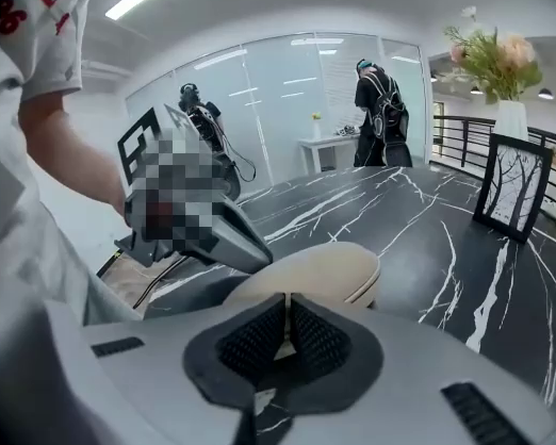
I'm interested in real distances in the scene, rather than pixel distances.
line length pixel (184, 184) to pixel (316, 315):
14.4 cm.
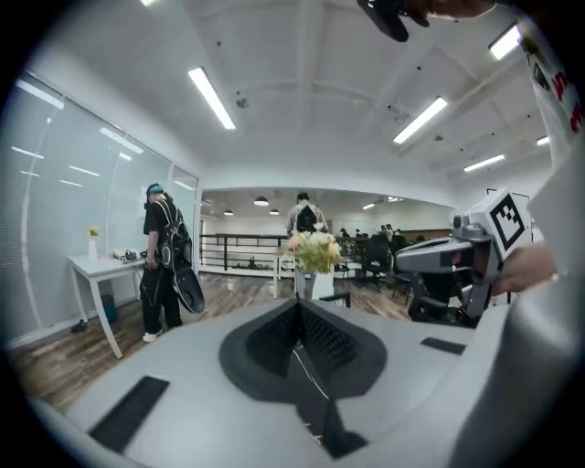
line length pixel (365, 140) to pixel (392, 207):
239.8 cm.
